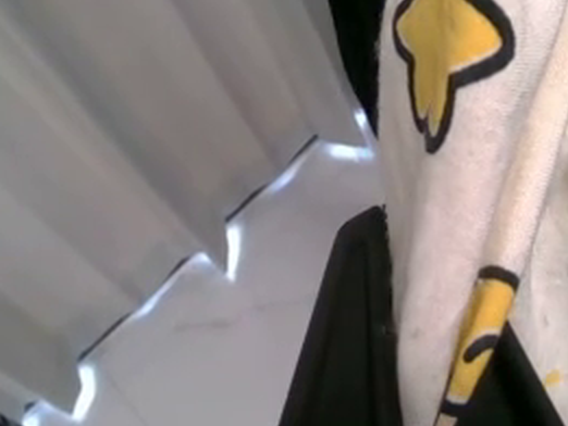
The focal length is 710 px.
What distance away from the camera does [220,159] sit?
1538 mm

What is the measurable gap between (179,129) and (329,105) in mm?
349

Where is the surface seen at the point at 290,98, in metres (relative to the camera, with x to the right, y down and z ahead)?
(0.018, -0.249, 1.572)

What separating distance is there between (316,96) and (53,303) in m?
0.701

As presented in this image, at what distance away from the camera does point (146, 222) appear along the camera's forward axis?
4.837 feet

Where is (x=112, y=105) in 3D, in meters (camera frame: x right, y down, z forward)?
(-0.308, -0.193, 1.317)

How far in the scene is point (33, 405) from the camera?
56.29 inches

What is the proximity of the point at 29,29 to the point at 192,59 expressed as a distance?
0.318 metres

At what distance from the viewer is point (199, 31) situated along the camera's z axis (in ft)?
4.457

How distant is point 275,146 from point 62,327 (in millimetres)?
599

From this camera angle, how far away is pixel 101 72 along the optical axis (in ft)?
4.187

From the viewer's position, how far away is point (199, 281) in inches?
60.96

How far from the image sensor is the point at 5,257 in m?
1.327

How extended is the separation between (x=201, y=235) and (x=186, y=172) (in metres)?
0.135

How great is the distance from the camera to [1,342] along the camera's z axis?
1335 mm

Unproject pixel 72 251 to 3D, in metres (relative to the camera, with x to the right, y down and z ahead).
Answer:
(-0.406, 0.076, 1.402)

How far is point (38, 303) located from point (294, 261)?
1.691 feet

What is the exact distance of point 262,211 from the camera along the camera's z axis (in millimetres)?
1607
